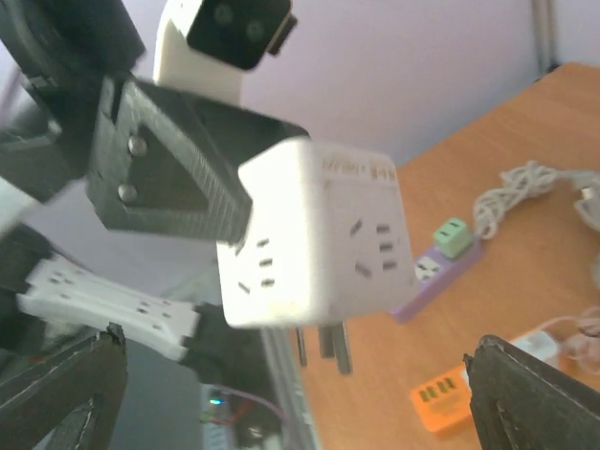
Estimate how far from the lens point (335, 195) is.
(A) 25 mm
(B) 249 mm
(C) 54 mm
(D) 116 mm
D
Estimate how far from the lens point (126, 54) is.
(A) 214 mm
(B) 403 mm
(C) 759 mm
A
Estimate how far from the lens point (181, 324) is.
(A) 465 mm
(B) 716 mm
A
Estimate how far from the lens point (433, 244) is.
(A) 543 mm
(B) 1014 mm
A
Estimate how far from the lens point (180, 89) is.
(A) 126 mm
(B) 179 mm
B
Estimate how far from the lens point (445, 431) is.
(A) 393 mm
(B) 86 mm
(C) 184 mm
A
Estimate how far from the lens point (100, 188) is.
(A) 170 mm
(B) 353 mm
A
